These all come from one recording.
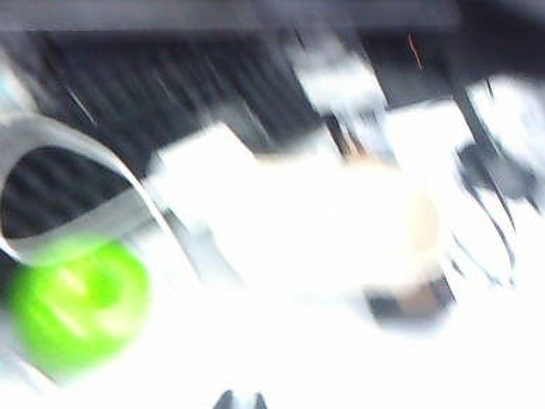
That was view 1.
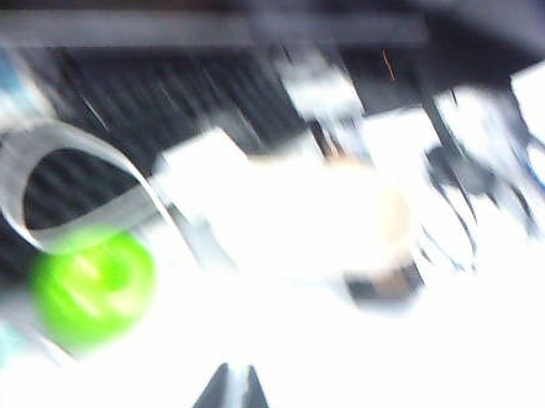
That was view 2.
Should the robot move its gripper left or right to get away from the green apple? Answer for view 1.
right
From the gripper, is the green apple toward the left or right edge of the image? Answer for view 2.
left
